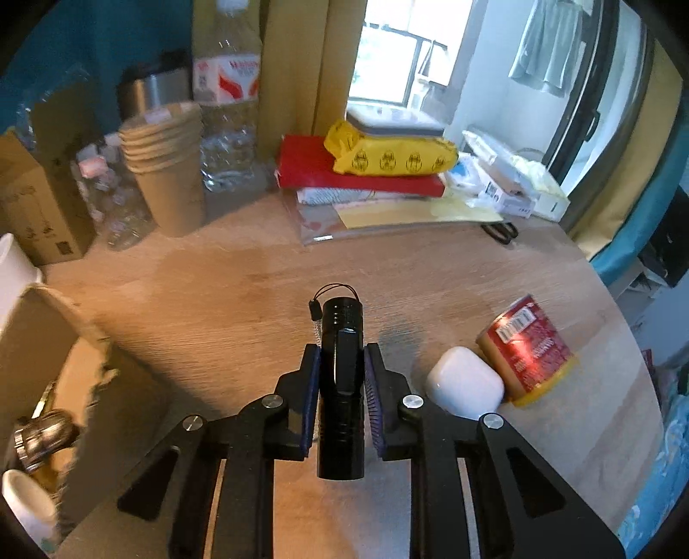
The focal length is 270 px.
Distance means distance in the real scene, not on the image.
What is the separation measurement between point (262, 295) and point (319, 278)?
47mm

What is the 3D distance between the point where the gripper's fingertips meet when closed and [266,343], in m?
0.064

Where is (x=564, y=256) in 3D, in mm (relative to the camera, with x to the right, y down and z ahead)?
(322, -36, 281)

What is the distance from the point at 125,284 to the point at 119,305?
2.4 centimetres

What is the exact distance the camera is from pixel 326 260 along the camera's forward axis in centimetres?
22.2

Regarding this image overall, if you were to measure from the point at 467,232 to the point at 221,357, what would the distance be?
271mm

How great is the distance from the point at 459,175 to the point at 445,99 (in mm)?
1917

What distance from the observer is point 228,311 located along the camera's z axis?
0.590ft

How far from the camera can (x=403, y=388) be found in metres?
0.090

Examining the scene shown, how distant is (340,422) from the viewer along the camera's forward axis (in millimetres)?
98

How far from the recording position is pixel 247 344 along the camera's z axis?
16.6cm

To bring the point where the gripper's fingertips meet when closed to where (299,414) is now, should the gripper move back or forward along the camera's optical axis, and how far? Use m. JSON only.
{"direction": "back", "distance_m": 0.053}

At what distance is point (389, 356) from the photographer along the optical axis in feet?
0.567

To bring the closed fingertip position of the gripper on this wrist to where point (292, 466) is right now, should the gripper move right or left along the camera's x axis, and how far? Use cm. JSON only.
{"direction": "left", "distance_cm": 2.8}

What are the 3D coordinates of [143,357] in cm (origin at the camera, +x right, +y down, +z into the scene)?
(-13.9, 5.4, 14.4)

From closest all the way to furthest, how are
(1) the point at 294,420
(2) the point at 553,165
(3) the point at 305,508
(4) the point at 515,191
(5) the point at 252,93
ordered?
(1) the point at 294,420 → (3) the point at 305,508 → (5) the point at 252,93 → (4) the point at 515,191 → (2) the point at 553,165

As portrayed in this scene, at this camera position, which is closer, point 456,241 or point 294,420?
point 294,420

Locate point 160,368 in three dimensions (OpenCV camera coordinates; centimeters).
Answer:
(-12.1, 5.9, 14.3)

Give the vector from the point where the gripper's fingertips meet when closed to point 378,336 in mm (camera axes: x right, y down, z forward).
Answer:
(25, 2, 52)

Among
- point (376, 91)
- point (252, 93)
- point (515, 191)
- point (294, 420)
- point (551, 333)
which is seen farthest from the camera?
point (376, 91)

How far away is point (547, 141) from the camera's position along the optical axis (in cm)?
131.9

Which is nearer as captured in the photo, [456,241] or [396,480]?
[396,480]

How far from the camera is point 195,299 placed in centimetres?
18.2

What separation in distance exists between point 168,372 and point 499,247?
13.22 inches

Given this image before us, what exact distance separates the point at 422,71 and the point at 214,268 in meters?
2.225

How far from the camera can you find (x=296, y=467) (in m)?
0.121
